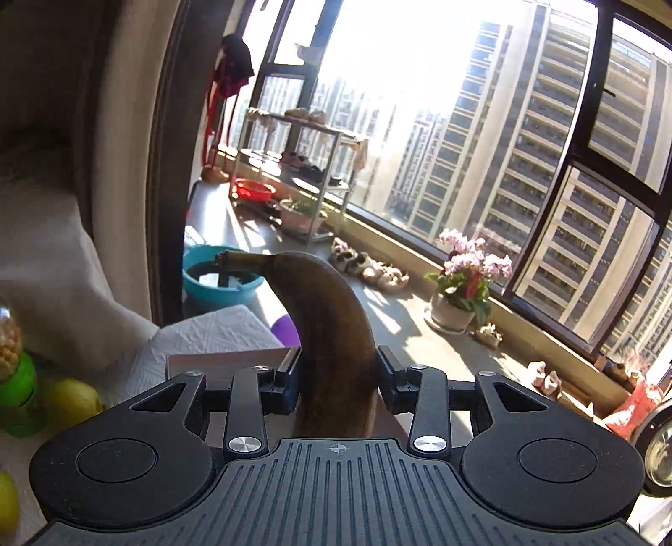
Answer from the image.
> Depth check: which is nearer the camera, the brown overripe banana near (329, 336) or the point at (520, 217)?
brown overripe banana near (329, 336)
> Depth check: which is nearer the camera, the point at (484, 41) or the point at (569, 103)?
point at (569, 103)
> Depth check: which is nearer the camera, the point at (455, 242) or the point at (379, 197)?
point at (455, 242)
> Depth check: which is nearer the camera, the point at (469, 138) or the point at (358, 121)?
point at (469, 138)
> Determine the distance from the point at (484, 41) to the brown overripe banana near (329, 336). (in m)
2.36
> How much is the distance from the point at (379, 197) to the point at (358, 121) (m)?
0.60
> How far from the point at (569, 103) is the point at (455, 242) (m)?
1.19
